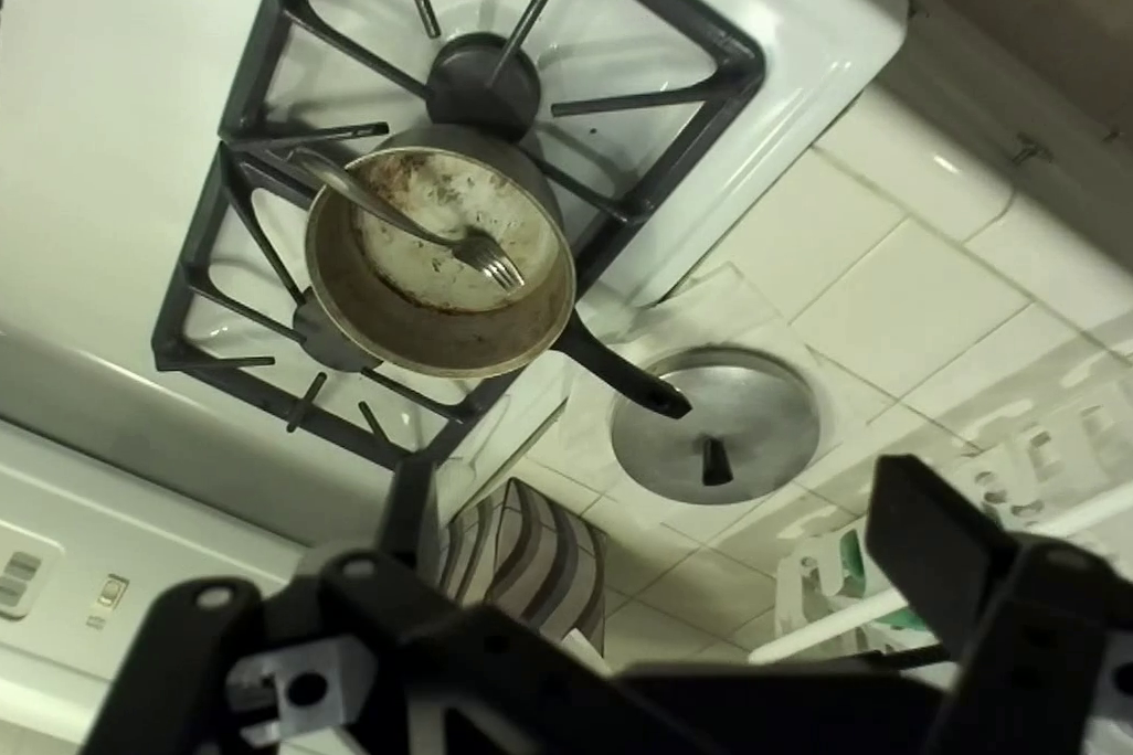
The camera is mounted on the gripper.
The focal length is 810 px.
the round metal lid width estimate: 15.6 centimeters
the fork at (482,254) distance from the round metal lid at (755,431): 24.5 centimeters
